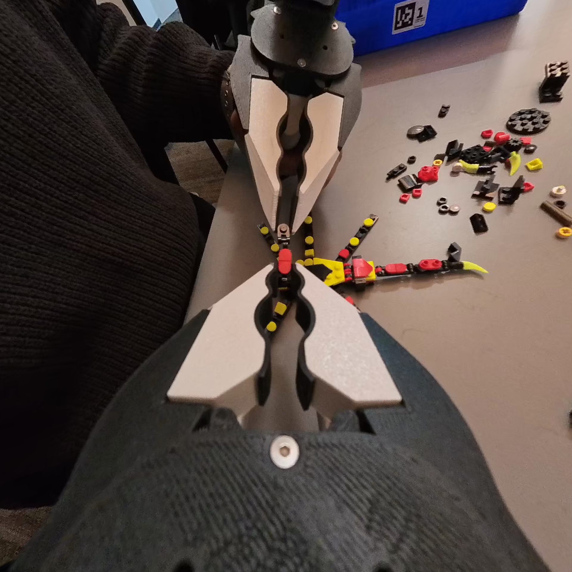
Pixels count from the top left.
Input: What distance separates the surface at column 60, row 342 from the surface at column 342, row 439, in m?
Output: 0.194 m
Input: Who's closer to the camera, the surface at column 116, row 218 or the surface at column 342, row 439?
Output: the surface at column 342, row 439
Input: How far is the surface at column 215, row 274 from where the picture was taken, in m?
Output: 0.251 m
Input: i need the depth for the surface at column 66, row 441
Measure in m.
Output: 0.178 m
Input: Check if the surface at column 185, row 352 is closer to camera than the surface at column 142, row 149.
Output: yes
